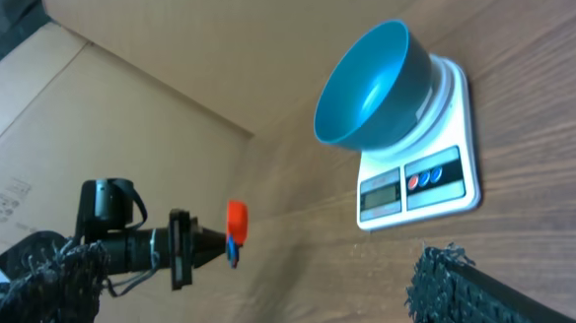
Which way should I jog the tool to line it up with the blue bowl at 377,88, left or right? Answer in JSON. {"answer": "right"}
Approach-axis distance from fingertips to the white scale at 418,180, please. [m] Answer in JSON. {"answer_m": 0.224}
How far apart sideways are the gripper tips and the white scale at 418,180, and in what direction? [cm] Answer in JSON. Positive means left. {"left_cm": -16.4}
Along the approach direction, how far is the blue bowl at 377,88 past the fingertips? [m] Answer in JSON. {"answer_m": 0.371}
